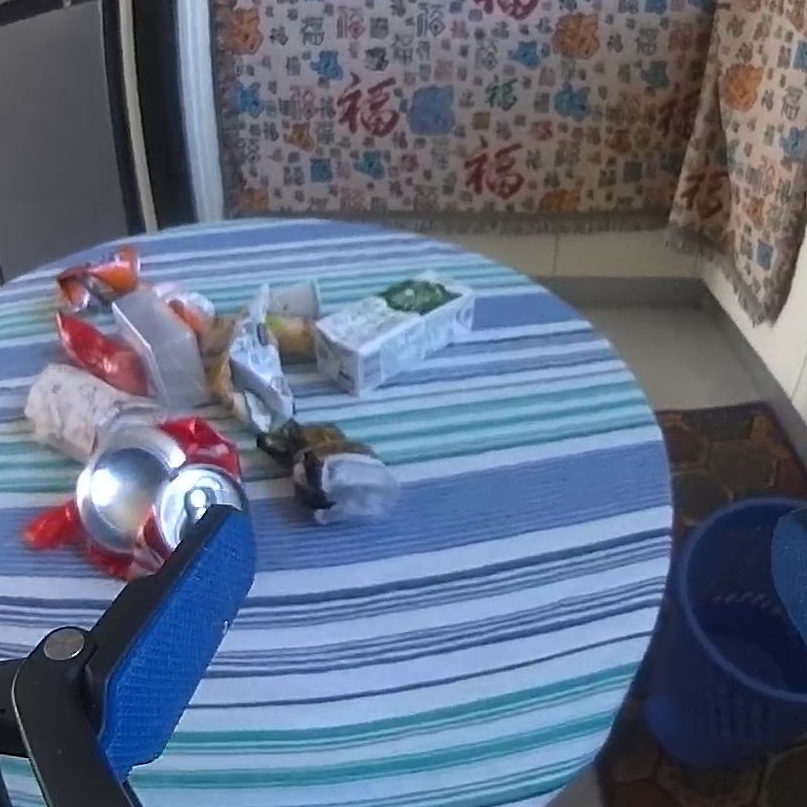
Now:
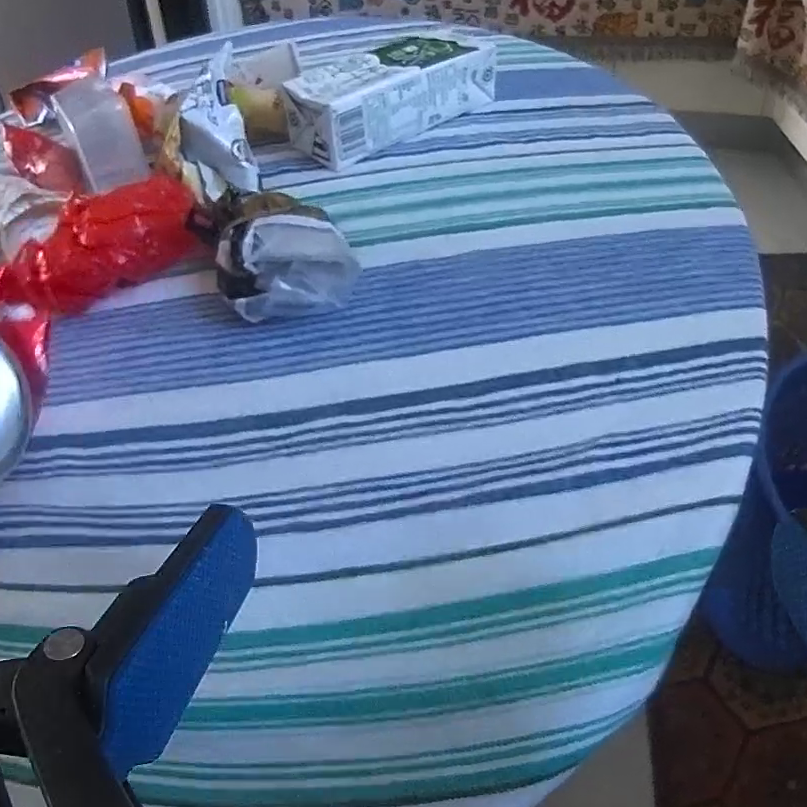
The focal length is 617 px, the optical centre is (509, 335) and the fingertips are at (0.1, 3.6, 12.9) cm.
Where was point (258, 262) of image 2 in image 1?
[332, 487]
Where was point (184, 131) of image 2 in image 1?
[234, 368]
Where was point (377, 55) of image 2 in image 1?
[384, 298]
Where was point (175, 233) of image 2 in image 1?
[252, 452]
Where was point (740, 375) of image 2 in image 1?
[654, 554]
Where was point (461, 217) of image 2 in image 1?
[458, 443]
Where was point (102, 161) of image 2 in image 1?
[167, 373]
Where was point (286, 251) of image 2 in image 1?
[352, 481]
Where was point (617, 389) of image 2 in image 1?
[573, 568]
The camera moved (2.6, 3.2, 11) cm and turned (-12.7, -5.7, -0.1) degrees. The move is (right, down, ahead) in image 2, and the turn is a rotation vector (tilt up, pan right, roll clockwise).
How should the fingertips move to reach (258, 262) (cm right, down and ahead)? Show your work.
Same point in image 1: (332, 487)
Lens distortion: noticeable, but triangulation still works here
Without the rotation = (332, 487) rotated by (12.7, 5.7, 0.1) degrees = (401, 345)
Parallax in x = 401 - 258 = 143 px
Pixels from centre = 401 - 509 = -108 px
Depth = (focal length · move right - pixels from centre · move ahead) / parallax = (617 · 2.6 - (-108) · 11) / 143 = (1604.2 - (-1188)) / 143 = 2792.2 / 143 = 19.5 cm
Right of the camera ≈ -8.4 cm
Down from the camera ≈ -2.5 cm
Offset = (right, down, depth) - fingertips = (-8.4, -2.5, 19.5) - (0.1, 3.6, 12.9) = (-8.5, -6.1, 6.6) cm
Between the fingers? no
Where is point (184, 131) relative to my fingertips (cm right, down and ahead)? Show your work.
Same point in image 1: (234, 368)
Lens distortion: too large to triangulate
Depth ≈ 23.8 cm
Right of the camera ≈ -14.6 cm
Down from the camera ≈ -9.1 cm
Offset = (right, down, depth) - fingertips = (-14.6, -9.1, 23.8) - (0.1, 3.6, 12.9) = (-14.7, -12.7, 10.9) cm
Between the fingers? no
